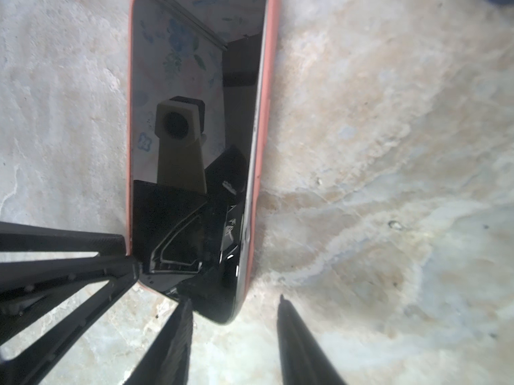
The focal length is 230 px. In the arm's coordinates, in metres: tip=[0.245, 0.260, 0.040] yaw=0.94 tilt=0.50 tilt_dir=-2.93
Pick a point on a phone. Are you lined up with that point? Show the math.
Phone: at (203, 27)
Where the gripper would land: (248, 285)
Offset right in the picture ≈ -0.021 m
Offset up in the picture ≈ 0.116 m
Picture right, in the arm's axes = (cos(yaw), sin(yaw)) = (cos(0.94), sin(0.94)) = (0.590, 0.808)
Picture up, in the arm's axes = (-sin(yaw), cos(yaw)) = (-0.808, 0.590)
Move = offset right × picture right + offset up × picture up = -0.021 × (0.590, 0.808) + 0.116 × (-0.808, 0.590) = (-0.106, 0.051) m
New position = tip + move = (0.245, 0.260) + (-0.106, 0.051) = (0.139, 0.311) m
Distance to move = √((-0.106)² + 0.051²) = 0.118 m
Lined up (within 0.02 m)? 0.118 ≥ 0.02, so no
